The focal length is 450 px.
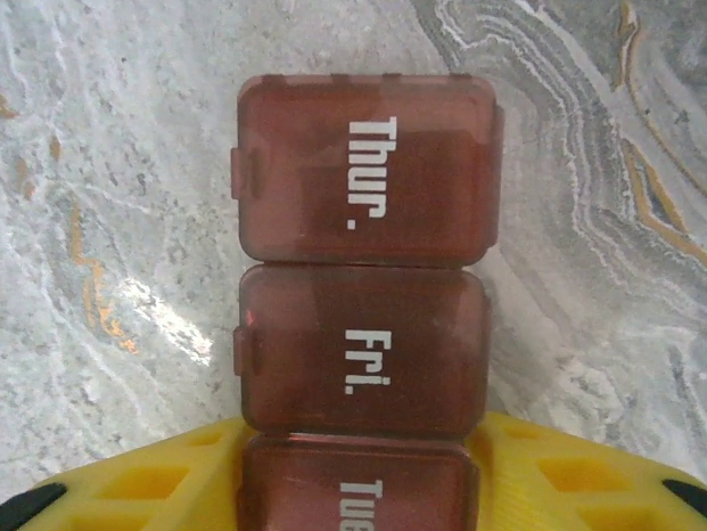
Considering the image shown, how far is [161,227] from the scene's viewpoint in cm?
9.3

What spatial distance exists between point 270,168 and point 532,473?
61mm

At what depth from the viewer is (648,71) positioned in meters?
0.08

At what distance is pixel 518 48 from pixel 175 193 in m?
0.07

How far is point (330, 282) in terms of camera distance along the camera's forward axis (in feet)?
0.24

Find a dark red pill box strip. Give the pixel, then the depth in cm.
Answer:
(364, 272), 7.2 cm

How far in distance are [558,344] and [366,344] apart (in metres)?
0.04

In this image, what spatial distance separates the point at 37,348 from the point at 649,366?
132 mm

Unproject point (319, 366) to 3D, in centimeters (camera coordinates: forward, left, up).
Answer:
(7.4, 0.6, -1.7)

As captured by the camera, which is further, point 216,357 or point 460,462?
point 216,357

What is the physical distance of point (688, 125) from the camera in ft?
0.28

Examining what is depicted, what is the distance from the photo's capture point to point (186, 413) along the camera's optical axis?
9.8 centimetres

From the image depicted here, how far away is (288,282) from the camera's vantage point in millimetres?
73

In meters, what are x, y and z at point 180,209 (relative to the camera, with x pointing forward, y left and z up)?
(0.092, 0.036, 0.012)

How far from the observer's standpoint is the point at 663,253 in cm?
8.7

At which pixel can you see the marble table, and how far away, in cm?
(106,164), 9.2 cm

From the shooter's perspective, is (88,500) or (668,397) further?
(668,397)

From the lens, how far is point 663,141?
0.278 feet

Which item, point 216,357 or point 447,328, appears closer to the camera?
point 447,328
